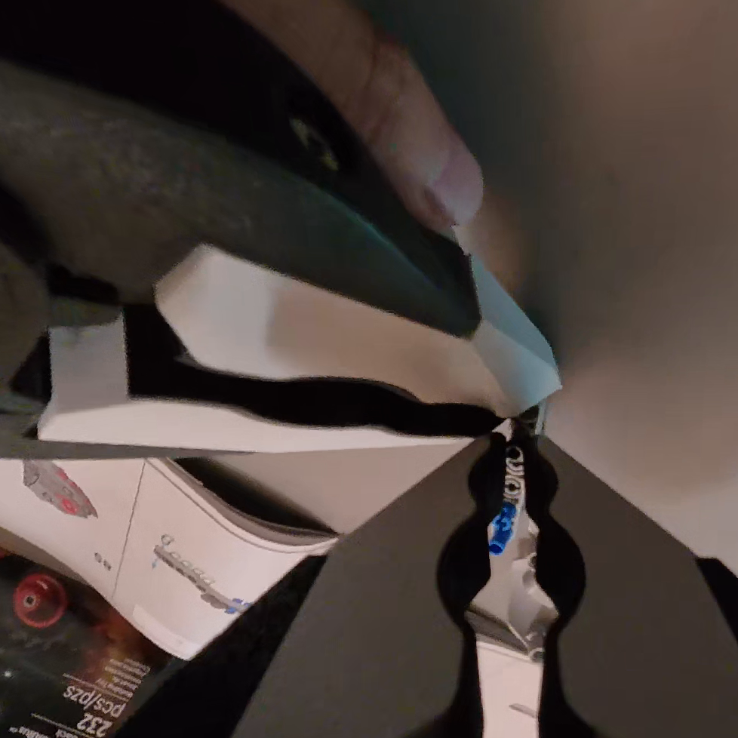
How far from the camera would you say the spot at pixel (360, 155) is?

0.074 m

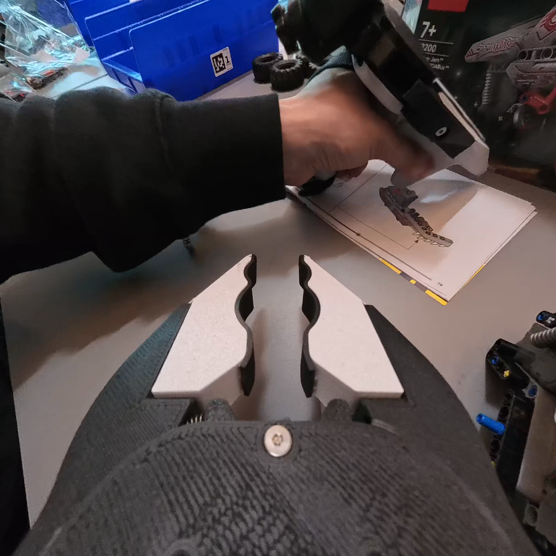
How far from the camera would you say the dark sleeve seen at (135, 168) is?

0.149 m

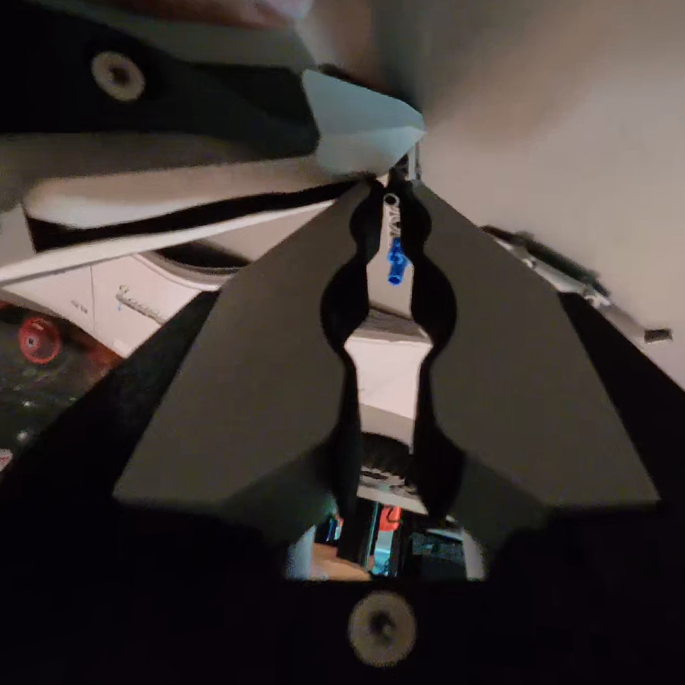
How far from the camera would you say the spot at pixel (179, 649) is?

0.056 m

